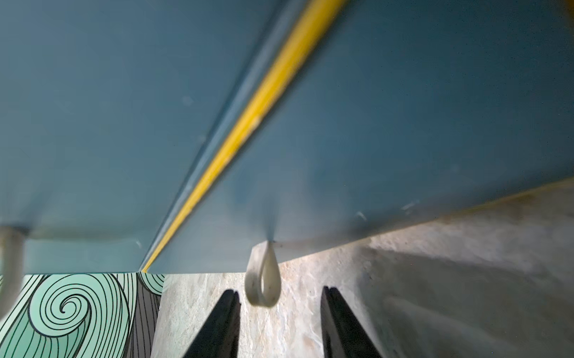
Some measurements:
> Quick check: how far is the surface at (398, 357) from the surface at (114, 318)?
~70.5 cm
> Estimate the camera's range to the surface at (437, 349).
~7.3 cm
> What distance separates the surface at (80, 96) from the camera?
~3.6 cm
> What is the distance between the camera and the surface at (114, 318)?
~56.3 cm
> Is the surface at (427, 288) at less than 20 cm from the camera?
yes
